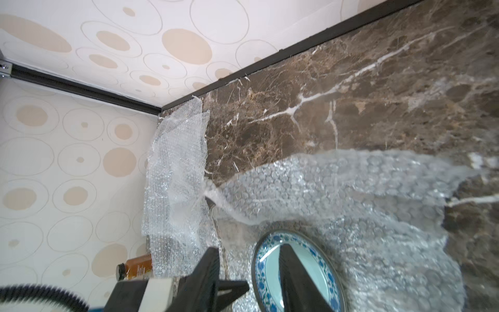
Work out how much the end effector should move sideways and vertically to point at the blue-patterned plate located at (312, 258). Use a full sentence.
Answer: The in-plane displacement between the gripper axis and the blue-patterned plate amounts to 3.7 inches right and 6.0 inches down.
